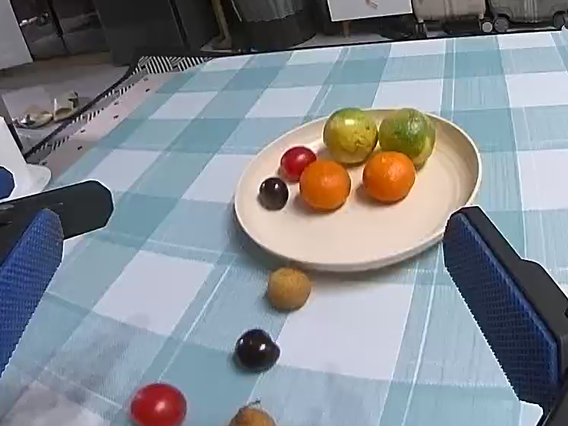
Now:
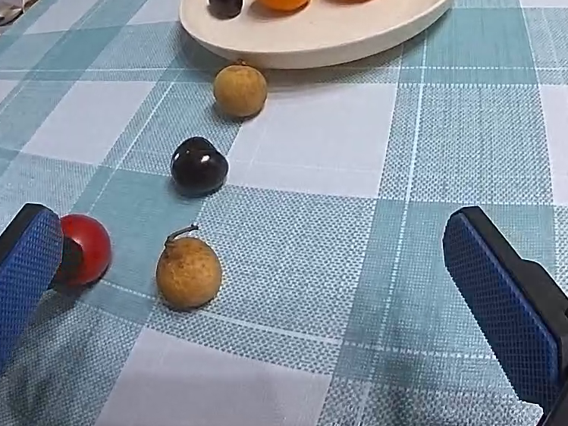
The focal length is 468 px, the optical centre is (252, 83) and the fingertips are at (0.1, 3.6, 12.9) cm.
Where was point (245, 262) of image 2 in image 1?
[292, 424]
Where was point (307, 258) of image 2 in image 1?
[338, 422]
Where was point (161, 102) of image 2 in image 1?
[219, 285]
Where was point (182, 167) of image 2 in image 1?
[244, 352]
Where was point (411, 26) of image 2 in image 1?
[429, 241]
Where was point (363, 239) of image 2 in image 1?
[379, 411]
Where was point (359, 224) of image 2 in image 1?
[376, 399]
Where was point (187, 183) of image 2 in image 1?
[247, 362]
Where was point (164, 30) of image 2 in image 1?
[218, 211]
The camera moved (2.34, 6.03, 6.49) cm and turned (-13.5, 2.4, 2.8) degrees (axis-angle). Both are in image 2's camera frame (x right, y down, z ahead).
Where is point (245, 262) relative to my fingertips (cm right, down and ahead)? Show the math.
In image 1: (292, 424)
Lens distortion: too large to triangulate
Depth ≈ 18.2 cm
Right of the camera ≈ -0.3 cm
Down from the camera ≈ 7.3 cm
Offset = (right, down, depth) - fingertips = (-0.3, 7.3, 18.2) - (0.1, 3.6, 12.9) = (-0.4, 3.7, 5.3) cm
Between the fingers? no
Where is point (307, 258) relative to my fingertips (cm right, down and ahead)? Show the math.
In image 1: (338, 422)
Lens distortion: too large to triangulate
Depth ≈ 17.6 cm
Right of the camera ≈ 2.2 cm
Down from the camera ≈ 6.9 cm
Offset = (right, down, depth) - fingertips = (2.2, 6.9, 17.6) - (0.1, 3.6, 12.9) = (2.1, 3.3, 4.7) cm
Between the fingers? no
